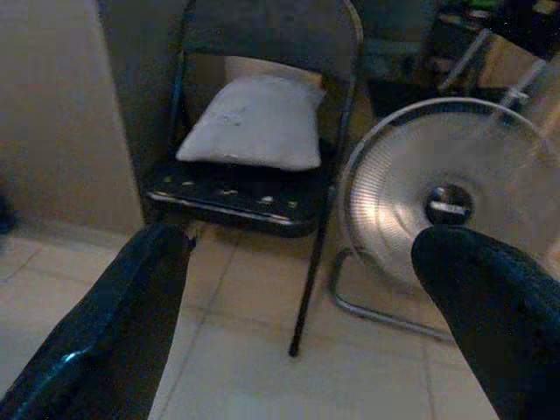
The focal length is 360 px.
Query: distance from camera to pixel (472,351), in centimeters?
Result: 8.1 cm
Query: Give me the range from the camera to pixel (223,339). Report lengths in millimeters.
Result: 842 mm
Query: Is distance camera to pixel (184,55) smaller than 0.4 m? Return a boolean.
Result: false
